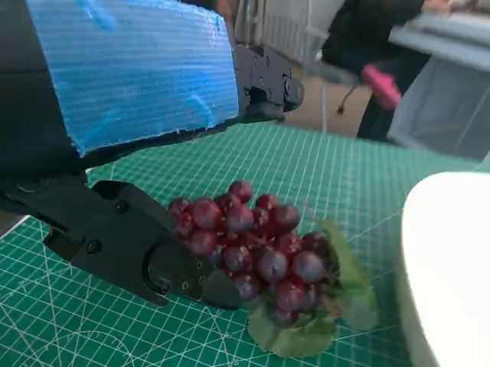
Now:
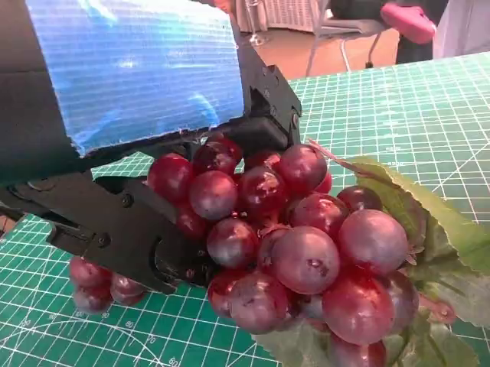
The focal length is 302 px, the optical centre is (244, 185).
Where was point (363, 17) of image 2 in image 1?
[347, 67]
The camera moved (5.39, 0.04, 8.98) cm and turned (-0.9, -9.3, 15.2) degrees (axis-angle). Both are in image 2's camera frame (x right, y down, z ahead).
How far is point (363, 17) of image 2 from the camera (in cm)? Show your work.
Same point in image 1: (347, 67)
Lens distortion: small
Corrected for the turn = (347, 67) rotated by (0.9, 9.3, -15.2) degrees = (367, 23)
Disparity in y = 23 − 17 = 6 px, too small to triangulate
Depth ≈ 154.1 cm
